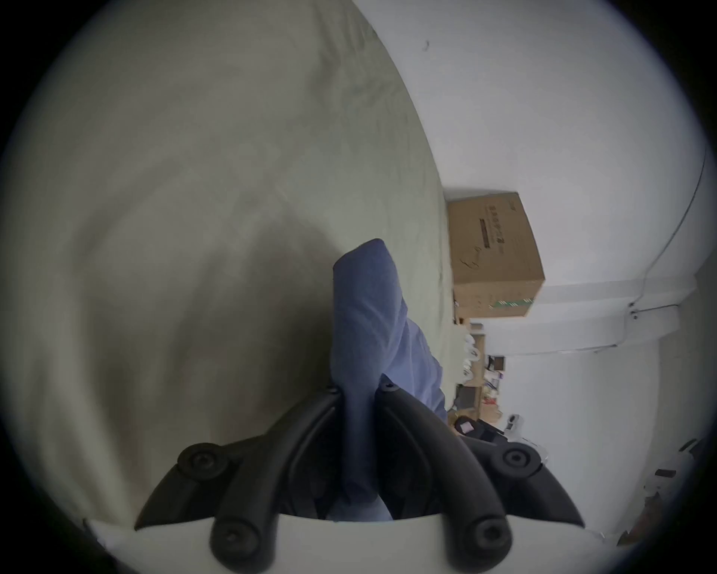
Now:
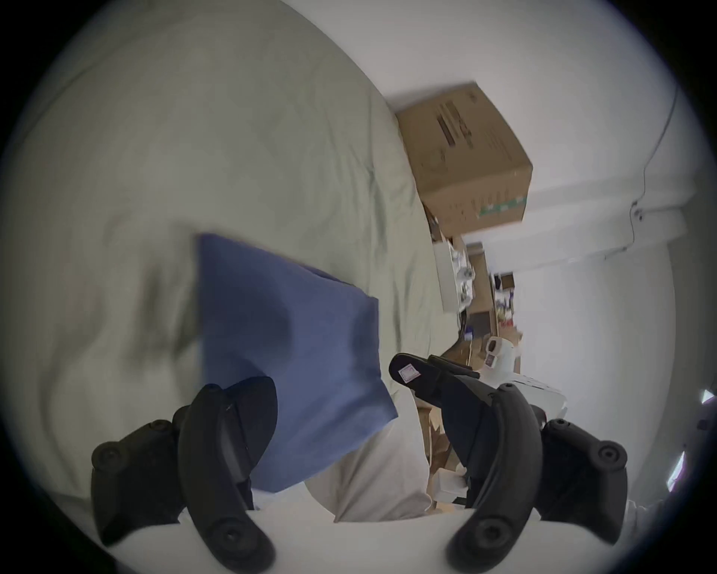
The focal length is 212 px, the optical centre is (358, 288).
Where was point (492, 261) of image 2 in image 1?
[490, 344]
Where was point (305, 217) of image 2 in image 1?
[417, 313]
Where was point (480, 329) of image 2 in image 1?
[464, 402]
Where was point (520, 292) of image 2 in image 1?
[510, 376]
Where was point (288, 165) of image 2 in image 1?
[415, 277]
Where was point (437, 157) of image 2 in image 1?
[472, 255]
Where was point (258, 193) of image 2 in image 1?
[408, 298]
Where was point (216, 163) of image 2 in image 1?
[400, 276]
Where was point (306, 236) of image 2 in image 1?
[416, 324]
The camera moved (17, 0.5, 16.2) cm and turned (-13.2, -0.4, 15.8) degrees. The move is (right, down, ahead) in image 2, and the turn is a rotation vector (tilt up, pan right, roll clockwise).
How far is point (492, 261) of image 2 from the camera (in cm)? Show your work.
Match in image 1: (490, 344)
Lens distortion: too large to triangulate
Estimated depth ≈ 243.3 cm
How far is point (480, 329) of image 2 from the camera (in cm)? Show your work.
Match in image 1: (464, 402)
Lens distortion: too large to triangulate
Estimated depth ≈ 192.4 cm
